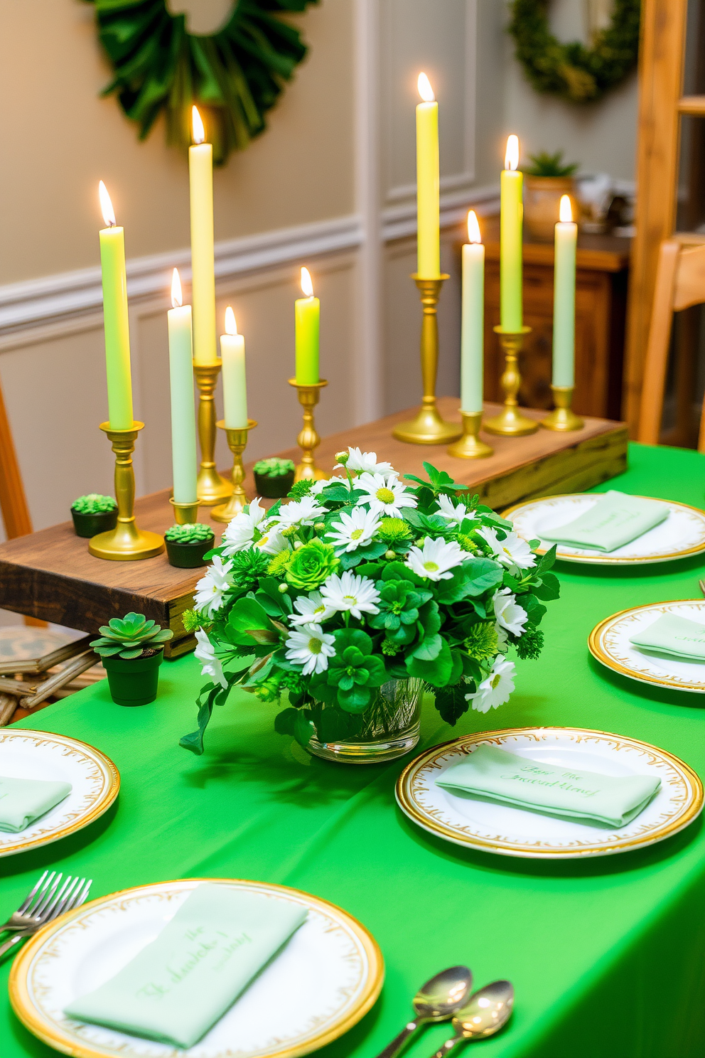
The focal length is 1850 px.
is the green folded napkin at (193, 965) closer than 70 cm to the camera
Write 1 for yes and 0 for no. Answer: 0
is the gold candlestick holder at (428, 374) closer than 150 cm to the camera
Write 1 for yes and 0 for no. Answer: 0
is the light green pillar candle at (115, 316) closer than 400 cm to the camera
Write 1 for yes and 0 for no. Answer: 1
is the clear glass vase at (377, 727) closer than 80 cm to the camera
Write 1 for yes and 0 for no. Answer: 0
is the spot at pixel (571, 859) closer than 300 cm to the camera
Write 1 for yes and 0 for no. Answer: 1
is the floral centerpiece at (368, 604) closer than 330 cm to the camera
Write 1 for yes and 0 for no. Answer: 1
